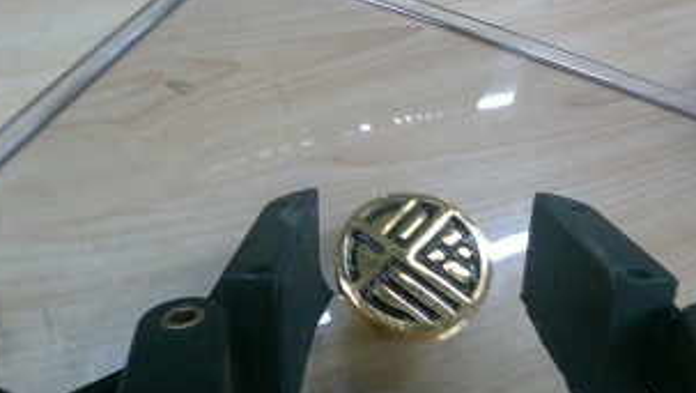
**quick q: the surface at x=267, y=368 under 5 inches from the cam? (yes/no)**
Yes.

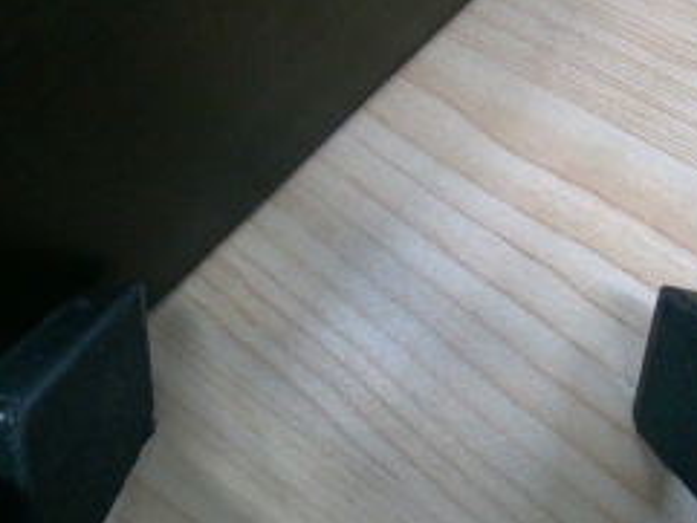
**quick q: the surface at x=166, y=466 under 2 inches from the cam? (yes/no)**
No.

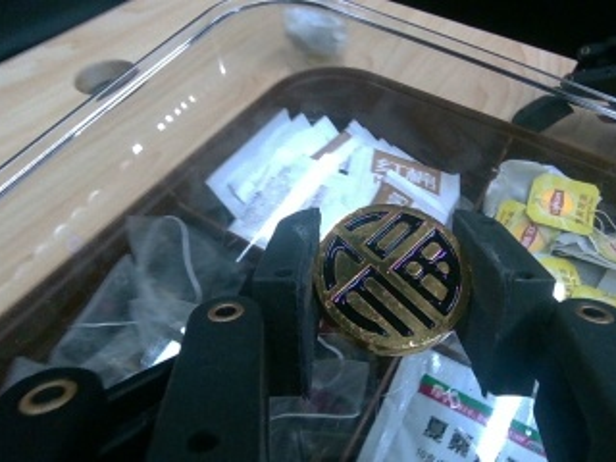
**quick q: the surface at x=45, y=141 under 8 inches from the cam? (yes/no)**
No.

